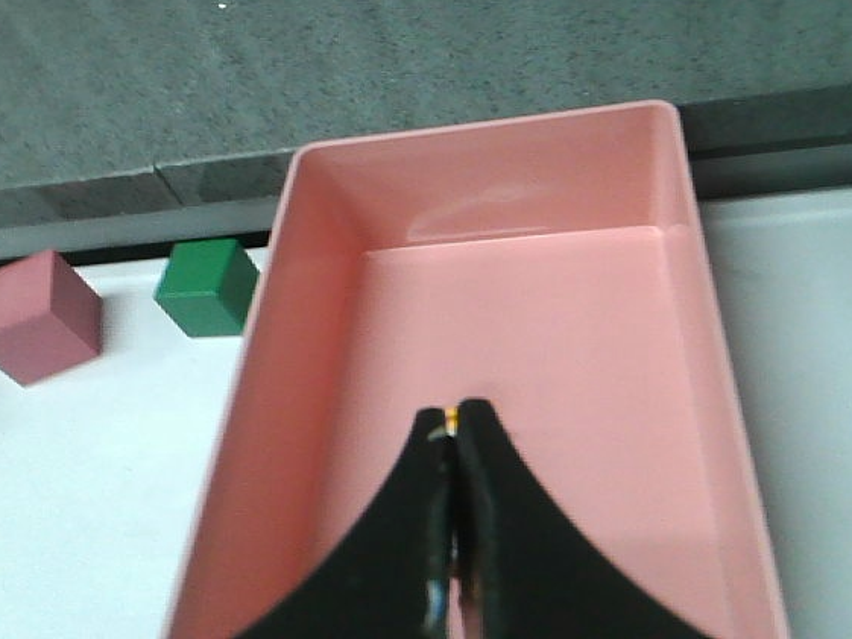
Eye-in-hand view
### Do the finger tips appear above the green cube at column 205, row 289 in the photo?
No.

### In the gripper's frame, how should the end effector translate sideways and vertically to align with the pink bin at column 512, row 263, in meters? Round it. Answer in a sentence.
The sideways and vertical offset from the gripper's axis to the pink bin at column 512, row 263 is 0.04 meters right and 0.11 meters down.

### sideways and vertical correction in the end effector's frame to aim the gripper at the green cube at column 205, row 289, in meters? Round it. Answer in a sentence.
To line the gripper up with the green cube at column 205, row 289 in its own frame, it should move 0.17 meters left and 0.13 meters down.

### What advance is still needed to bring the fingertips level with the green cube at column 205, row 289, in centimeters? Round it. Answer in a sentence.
To be level with the green cube at column 205, row 289, the gripper must still advance 37 centimeters.

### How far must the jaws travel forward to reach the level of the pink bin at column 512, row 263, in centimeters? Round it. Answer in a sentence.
Depth-wise, along the approach, the pink bin at column 512, row 263 lies in front of the fingers by 38 centimeters.

